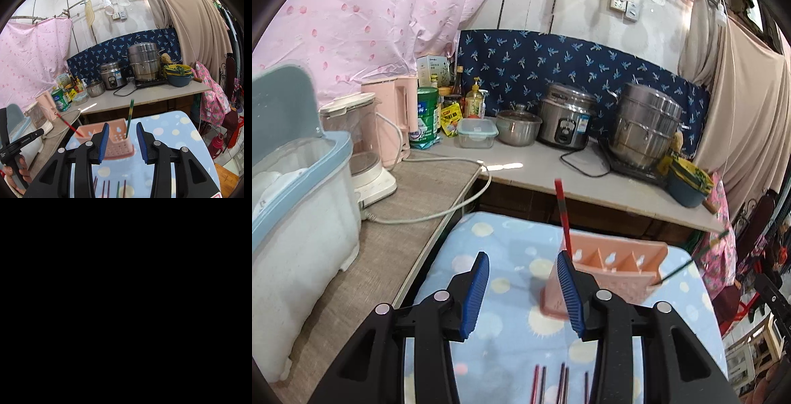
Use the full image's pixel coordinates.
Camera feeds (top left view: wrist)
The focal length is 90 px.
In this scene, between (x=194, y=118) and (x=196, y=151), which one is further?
(x=194, y=118)

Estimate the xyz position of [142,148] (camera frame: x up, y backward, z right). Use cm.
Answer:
(-4.4, -8.1, 1.9)

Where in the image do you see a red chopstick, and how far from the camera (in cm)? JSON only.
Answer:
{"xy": [68, 124], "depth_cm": 29.4}

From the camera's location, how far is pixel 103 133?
0.095m

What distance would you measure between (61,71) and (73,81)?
244 millimetres

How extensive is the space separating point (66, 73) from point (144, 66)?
1.047 m

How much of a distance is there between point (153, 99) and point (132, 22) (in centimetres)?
102.8

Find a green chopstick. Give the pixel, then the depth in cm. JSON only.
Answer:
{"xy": [129, 117], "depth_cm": 23.4}

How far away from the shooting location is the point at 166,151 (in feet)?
0.212

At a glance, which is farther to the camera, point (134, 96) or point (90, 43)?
point (90, 43)

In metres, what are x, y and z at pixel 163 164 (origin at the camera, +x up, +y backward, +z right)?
(-0.044, -0.051, 0.029)

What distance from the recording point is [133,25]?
887 mm

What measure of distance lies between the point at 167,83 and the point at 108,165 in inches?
29.86

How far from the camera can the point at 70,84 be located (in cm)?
104.3

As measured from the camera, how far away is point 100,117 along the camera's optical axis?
81.9 cm

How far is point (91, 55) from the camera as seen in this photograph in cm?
101.3

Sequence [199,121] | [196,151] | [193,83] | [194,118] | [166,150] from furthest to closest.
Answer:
[194,118] > [199,121] > [193,83] > [196,151] > [166,150]

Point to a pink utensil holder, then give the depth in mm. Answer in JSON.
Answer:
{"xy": [117, 137], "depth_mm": 342}

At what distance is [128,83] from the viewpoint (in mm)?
1005

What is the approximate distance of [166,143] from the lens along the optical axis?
324 millimetres
